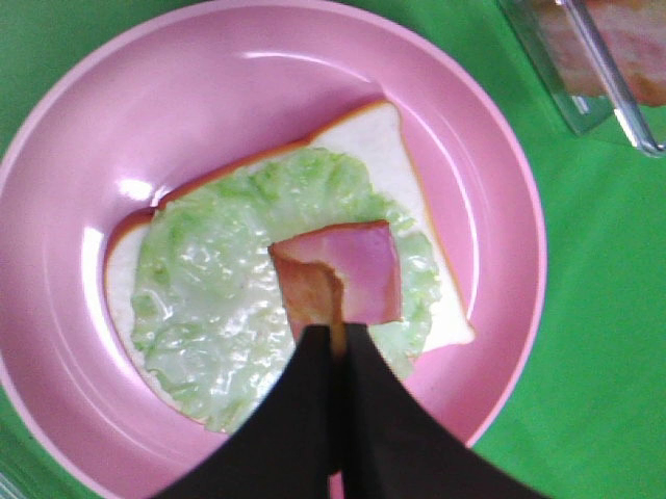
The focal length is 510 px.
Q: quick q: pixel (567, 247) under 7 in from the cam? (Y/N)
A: N
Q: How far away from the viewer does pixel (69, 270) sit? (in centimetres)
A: Around 19.4 cm.
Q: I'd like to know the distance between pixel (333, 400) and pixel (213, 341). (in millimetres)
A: ~104 mm
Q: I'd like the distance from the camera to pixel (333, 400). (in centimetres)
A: I'd say 10.1 cm.
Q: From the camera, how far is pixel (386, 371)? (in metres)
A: 0.094 m from the camera.
